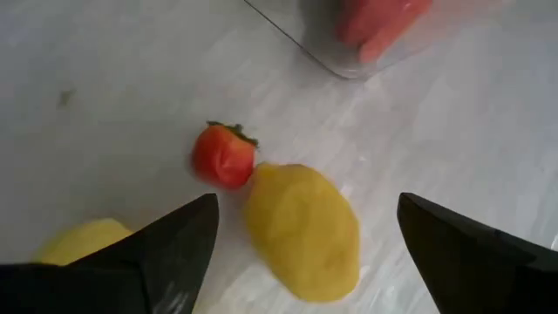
Tell me how wide the small red strawberry is.
30 mm
Let me know the depth of the small red strawberry.
127 mm
